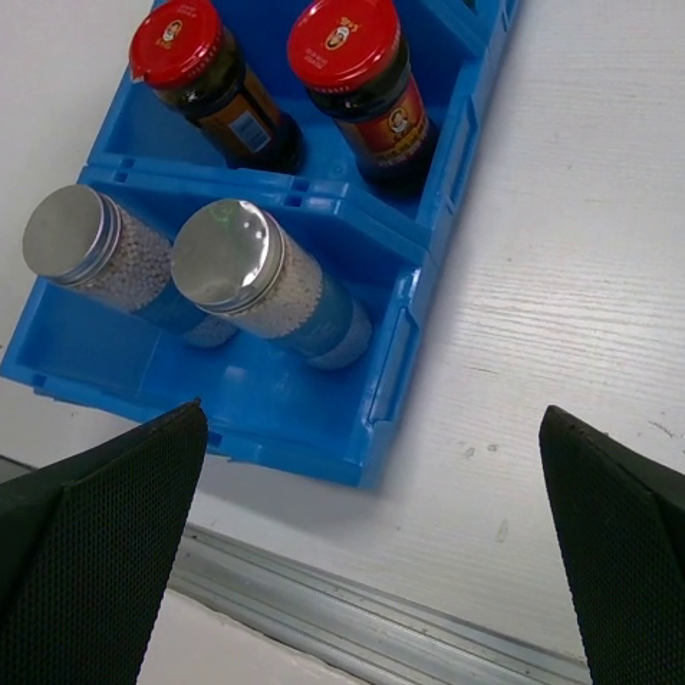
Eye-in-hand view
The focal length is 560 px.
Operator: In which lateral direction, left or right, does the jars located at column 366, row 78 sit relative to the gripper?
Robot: left
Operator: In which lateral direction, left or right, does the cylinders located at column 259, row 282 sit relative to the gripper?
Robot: left
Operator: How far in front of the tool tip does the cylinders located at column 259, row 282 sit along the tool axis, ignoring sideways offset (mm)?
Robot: 115 mm
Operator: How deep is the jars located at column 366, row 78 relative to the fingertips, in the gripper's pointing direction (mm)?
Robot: 228 mm
